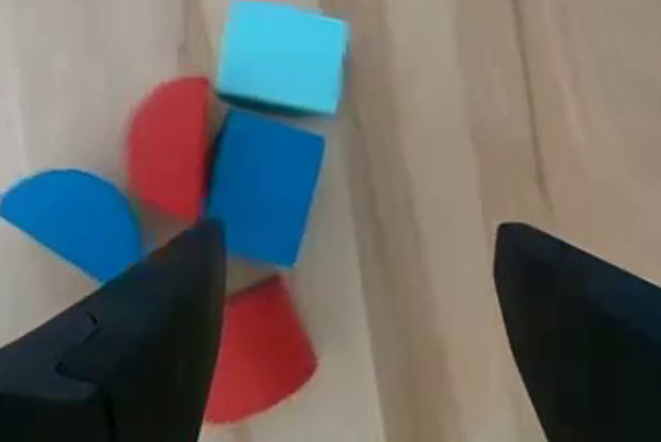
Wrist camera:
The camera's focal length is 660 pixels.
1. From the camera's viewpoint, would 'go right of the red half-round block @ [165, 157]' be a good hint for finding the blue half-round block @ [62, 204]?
No
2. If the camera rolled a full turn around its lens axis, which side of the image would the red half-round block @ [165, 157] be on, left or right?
Left
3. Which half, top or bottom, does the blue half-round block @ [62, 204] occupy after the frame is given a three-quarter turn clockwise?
Bottom
